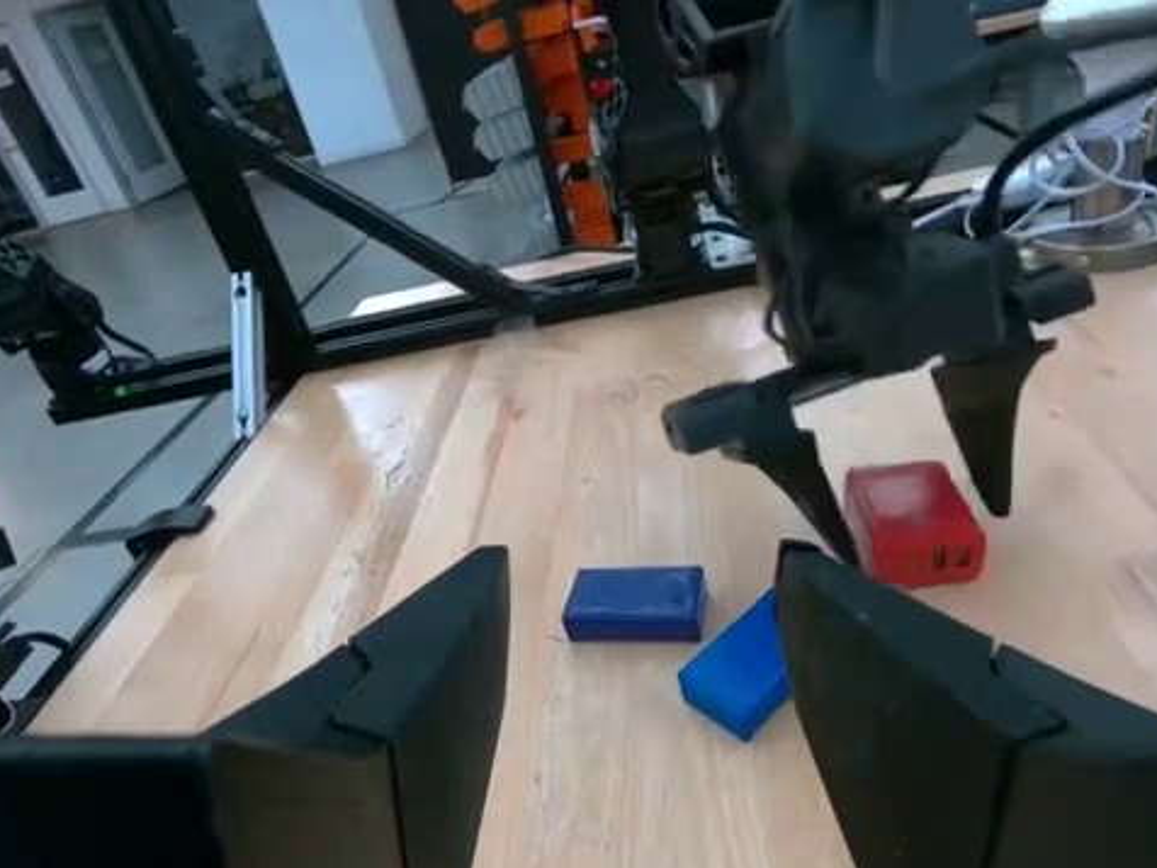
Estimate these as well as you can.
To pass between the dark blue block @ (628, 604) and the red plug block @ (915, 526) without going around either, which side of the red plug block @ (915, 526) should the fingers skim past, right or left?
left

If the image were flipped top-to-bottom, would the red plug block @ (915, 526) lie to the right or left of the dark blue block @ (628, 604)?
right

